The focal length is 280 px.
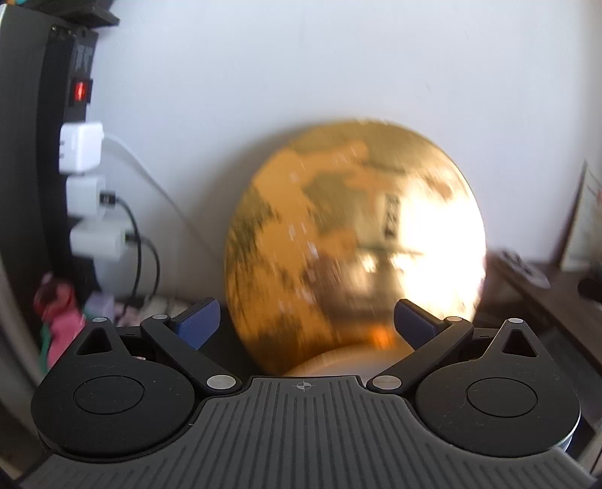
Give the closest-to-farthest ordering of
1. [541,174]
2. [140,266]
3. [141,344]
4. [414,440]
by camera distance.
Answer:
[414,440] → [141,344] → [140,266] → [541,174]

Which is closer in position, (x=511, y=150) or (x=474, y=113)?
(x=474, y=113)

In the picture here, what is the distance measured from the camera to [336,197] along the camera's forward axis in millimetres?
296

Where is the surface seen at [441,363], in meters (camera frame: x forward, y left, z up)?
(0.069, -0.039, -0.037)

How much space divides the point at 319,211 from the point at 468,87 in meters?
0.334

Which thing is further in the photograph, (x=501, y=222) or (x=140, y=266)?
(x=501, y=222)

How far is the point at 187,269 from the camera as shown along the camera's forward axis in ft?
1.304

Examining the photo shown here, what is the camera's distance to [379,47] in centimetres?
30.8

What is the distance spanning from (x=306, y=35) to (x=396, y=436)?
38.1 centimetres

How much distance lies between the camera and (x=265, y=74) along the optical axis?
0.301 metres

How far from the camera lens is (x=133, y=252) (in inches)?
13.94

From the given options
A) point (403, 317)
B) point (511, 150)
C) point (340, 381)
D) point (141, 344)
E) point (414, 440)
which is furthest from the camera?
point (511, 150)

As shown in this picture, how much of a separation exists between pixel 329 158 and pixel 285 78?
126 mm

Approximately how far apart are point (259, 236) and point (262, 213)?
0.023m

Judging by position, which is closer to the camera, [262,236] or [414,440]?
[414,440]

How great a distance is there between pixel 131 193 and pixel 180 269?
136mm

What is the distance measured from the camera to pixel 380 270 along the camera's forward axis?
0.314 meters

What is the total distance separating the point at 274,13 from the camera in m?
0.264

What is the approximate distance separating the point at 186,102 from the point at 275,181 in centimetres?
16.1

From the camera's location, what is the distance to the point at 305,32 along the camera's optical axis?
284mm

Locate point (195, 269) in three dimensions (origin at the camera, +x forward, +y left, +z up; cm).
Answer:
(40.1, 16.9, -4.8)

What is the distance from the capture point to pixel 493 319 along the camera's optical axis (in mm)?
463

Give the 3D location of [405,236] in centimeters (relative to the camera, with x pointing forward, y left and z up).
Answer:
(31.8, -11.5, 0.1)
